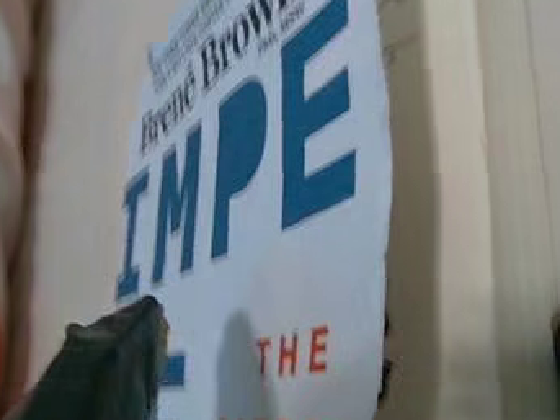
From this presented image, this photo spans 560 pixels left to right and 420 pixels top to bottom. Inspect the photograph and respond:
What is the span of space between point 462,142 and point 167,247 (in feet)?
0.290

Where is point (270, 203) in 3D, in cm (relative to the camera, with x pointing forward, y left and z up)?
(13.1, 0.2, 0.1)

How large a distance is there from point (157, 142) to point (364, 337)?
12.0 cm

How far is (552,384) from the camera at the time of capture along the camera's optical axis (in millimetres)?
98

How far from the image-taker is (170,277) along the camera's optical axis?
17.0 centimetres

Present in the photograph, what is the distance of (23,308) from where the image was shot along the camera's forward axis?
33.2 centimetres

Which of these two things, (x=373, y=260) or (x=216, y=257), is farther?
(x=216, y=257)

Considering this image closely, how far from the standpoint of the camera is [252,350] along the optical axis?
125 mm

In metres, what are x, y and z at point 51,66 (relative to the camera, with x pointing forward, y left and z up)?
(0.366, 0.124, 0.077)

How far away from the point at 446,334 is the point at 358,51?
0.163 ft

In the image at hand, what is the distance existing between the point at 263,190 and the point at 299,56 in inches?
1.07

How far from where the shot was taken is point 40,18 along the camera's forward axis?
40.1cm

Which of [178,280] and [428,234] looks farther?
[178,280]

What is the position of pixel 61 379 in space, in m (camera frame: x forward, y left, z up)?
(0.078, 0.026, -0.020)

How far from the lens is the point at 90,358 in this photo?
8.3cm

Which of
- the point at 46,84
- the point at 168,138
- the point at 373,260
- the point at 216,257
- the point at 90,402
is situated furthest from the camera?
the point at 46,84

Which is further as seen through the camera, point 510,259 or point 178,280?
point 178,280

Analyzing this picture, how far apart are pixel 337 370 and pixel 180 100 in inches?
4.29

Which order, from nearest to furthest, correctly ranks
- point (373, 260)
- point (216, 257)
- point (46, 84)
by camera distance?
point (373, 260) → point (216, 257) → point (46, 84)

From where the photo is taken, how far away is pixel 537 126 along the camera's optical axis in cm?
10.6

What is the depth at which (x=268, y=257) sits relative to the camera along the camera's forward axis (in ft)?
0.418

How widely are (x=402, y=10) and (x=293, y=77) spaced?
1.01 inches

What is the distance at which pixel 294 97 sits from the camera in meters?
0.130
